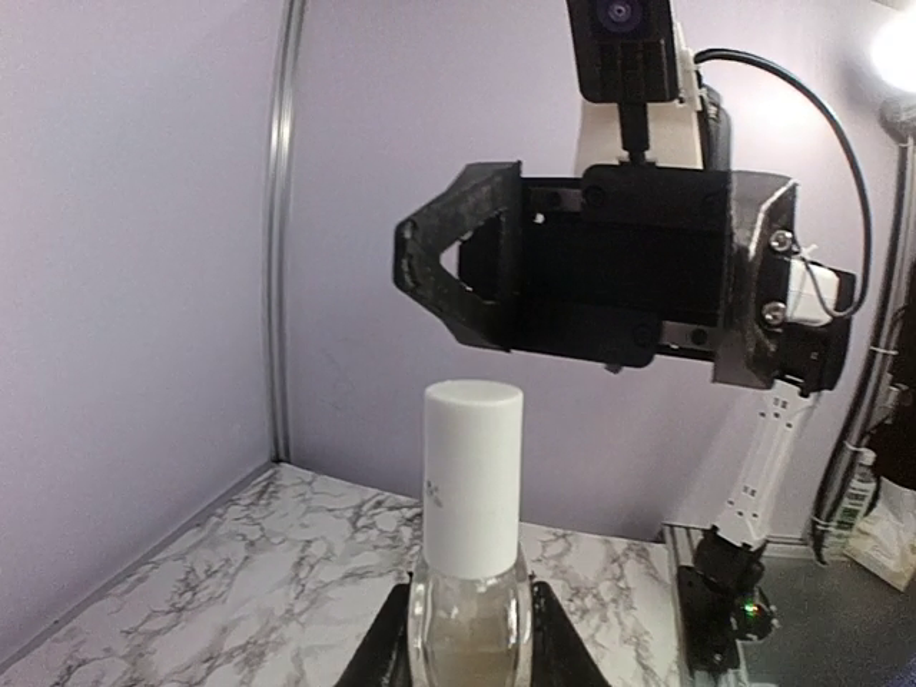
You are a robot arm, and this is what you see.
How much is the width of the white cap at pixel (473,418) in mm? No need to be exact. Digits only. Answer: 15
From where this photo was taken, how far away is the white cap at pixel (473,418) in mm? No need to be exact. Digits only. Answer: 70
